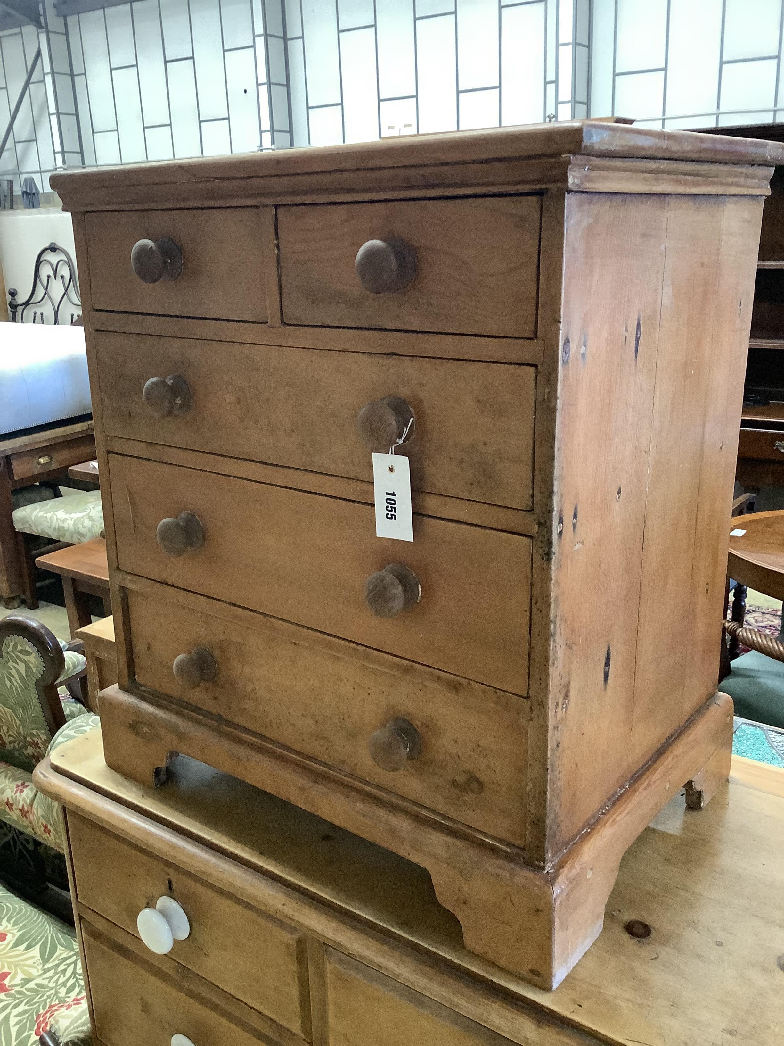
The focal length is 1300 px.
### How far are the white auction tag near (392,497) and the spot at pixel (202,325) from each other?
About 34 centimetres

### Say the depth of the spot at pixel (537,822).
About 158 centimetres

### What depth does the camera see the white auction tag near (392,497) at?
About 159 centimetres

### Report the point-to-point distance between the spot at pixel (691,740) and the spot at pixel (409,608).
About 44 centimetres

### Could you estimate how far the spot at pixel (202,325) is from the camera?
About 167 centimetres

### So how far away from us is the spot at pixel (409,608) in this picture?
About 160 centimetres

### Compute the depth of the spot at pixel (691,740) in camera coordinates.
About 174 centimetres

